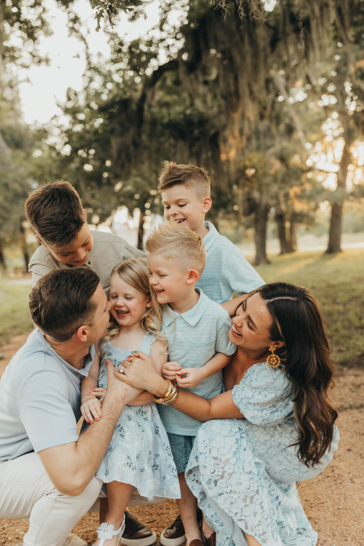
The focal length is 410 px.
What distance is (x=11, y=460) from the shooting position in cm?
223

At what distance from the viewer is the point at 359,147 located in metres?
14.6

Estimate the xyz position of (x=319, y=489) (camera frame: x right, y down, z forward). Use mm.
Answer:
(1063, 1671, 3188)

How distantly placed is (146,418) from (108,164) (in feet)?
26.1

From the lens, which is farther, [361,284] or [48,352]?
[361,284]

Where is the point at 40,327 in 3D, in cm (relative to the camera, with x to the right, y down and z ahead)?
(-74, 28, 215)

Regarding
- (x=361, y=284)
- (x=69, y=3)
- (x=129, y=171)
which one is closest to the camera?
(x=69, y=3)

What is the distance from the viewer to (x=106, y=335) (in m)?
2.57

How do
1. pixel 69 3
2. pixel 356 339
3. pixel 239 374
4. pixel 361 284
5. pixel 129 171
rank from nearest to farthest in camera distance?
pixel 239 374
pixel 69 3
pixel 356 339
pixel 129 171
pixel 361 284

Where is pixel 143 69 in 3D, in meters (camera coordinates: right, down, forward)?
(-0.70, -3.67, 7.46)

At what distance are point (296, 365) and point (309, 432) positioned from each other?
0.39 m

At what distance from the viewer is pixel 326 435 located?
2316mm

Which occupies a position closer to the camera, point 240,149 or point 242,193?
point 240,149

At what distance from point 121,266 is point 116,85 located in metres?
7.31

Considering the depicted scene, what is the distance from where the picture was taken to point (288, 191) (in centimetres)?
1770

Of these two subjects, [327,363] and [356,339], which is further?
[356,339]

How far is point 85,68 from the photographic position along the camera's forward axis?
7.30 meters

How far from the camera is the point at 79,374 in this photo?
8.03 feet

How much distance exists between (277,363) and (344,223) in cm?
5941

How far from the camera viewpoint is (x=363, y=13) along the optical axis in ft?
20.3

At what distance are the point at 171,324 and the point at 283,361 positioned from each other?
26.9 inches

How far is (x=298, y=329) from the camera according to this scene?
2244 millimetres

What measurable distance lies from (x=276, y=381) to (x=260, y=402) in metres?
0.15
